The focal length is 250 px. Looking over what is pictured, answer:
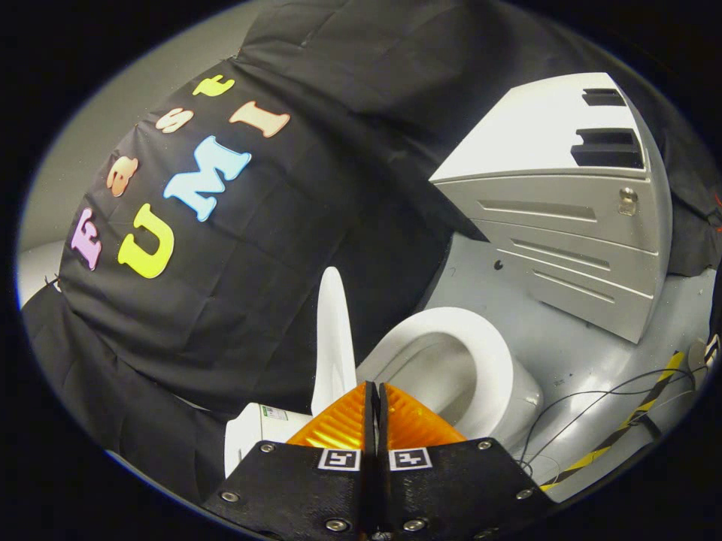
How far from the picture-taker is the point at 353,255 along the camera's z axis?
1084mm

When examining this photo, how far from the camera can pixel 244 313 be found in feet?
3.109

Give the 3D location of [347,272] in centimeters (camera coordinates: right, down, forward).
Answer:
(-5.8, 0.9, 108.0)

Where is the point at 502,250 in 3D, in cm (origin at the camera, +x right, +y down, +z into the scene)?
(33.2, -5.8, 51.5)

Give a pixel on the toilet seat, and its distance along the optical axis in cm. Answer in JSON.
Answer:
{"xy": [497, 354], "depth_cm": 27.2}

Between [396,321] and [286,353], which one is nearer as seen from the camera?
[286,353]

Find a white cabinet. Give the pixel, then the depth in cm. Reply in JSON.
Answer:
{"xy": [562, 217], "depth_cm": 24.0}

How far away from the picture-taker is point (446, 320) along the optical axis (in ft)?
1.290

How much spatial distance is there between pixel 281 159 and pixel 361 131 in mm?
393

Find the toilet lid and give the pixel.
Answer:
[334,337]

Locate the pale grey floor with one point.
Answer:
[584, 354]

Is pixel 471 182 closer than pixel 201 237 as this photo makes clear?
Yes

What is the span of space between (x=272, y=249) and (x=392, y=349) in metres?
0.717

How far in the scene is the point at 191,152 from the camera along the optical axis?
2.661 ft

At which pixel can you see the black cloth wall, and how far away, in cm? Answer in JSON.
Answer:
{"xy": [306, 249], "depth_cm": 101.3}

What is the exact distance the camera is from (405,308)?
1.205 m

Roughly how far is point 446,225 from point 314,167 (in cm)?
75.9

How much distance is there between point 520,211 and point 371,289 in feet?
2.824

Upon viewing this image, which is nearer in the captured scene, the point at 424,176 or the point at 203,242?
the point at 203,242

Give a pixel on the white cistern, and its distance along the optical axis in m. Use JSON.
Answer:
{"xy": [257, 428], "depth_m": 0.369}

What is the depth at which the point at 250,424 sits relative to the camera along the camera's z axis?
382 mm

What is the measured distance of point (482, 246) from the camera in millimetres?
1026

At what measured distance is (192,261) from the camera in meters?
0.873
